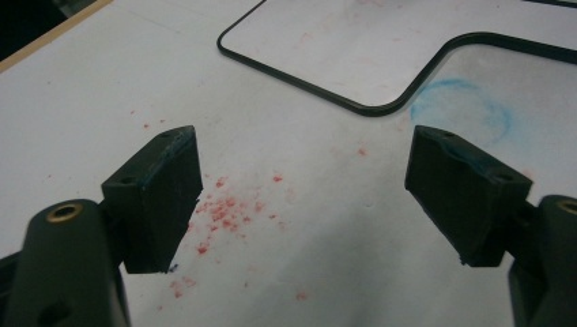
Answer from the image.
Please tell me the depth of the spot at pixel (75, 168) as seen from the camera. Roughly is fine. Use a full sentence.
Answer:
The distance from the camera to the spot at pixel (75, 168) is 0.20 metres.
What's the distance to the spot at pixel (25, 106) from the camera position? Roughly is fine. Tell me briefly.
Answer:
The depth of the spot at pixel (25, 106) is 0.26 metres.
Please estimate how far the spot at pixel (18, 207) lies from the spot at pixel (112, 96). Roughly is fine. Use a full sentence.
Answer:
In the real scene, the spot at pixel (18, 207) and the spot at pixel (112, 96) are separated by 0.10 metres, point to point.
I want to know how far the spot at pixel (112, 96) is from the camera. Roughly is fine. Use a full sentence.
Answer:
The camera is separated from the spot at pixel (112, 96) by 0.24 metres.
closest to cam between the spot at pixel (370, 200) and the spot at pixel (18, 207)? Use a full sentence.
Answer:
Checking the spot at pixel (370, 200) against the spot at pixel (18, 207), the one with less depth is the spot at pixel (370, 200).
